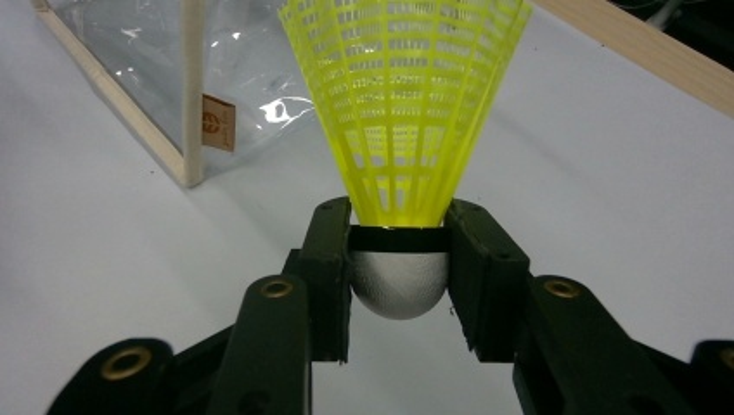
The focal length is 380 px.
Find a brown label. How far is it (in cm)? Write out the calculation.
Pixel: (217, 120)
Edges: (203, 122), (234, 122)
Apparent size = 234 - 203 = 31 px
Physical size ~ 1.7 cm
Distance from the camera = focal length * physical size / apparent size = 380 * 1.7 / 31 = 20.8 cm
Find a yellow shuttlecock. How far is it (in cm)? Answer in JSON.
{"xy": [404, 61], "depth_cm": 7.9}
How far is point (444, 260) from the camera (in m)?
0.093
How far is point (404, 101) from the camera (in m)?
0.082
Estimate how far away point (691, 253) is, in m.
0.226
